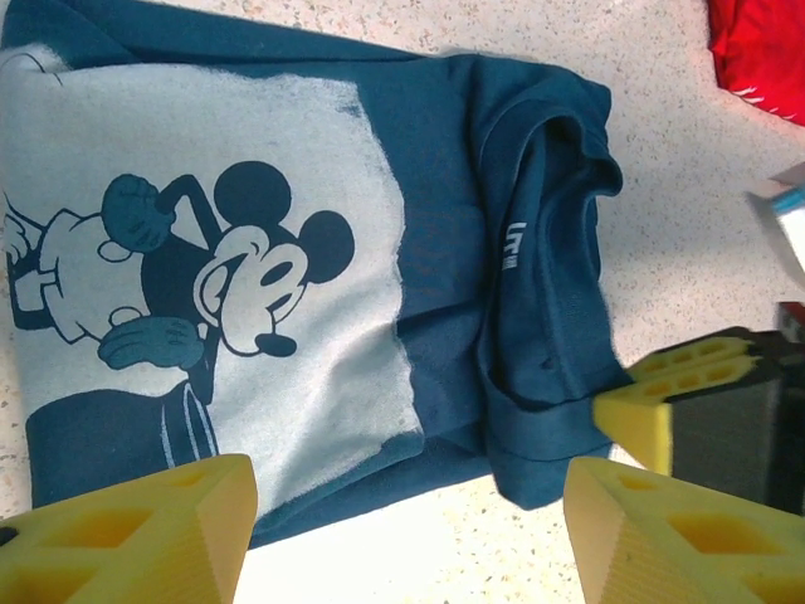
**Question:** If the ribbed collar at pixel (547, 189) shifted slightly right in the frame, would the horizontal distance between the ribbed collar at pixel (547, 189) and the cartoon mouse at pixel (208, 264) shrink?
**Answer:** no

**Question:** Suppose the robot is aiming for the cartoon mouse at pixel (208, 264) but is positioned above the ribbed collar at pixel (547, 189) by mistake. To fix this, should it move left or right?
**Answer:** left

